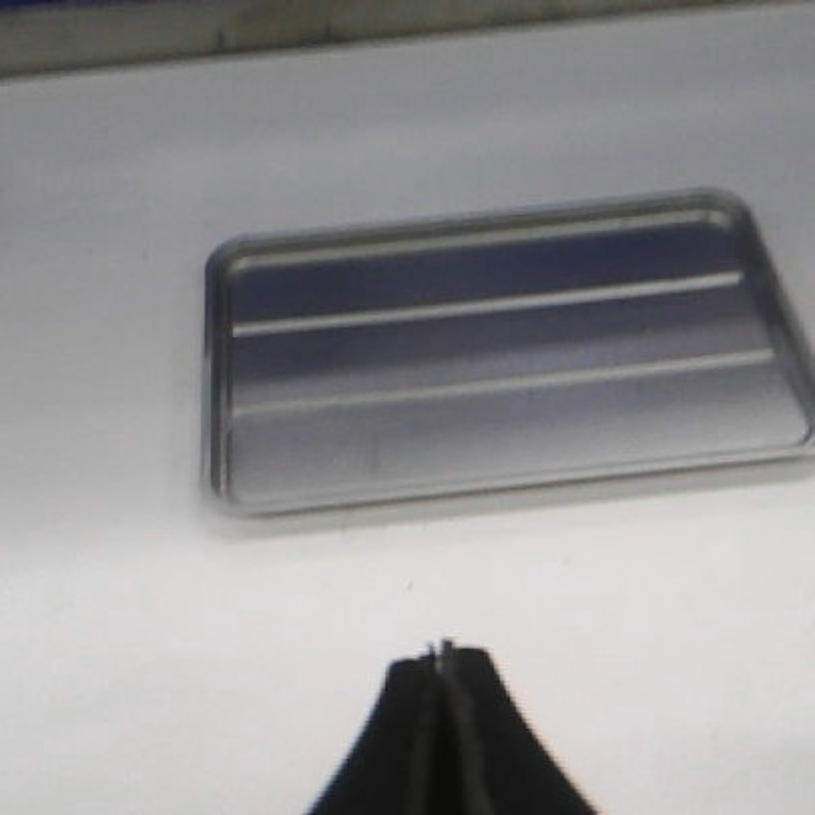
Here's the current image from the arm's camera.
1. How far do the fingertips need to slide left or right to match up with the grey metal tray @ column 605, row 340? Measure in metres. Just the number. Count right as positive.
0.068
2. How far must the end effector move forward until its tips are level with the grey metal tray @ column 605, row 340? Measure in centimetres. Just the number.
29.3
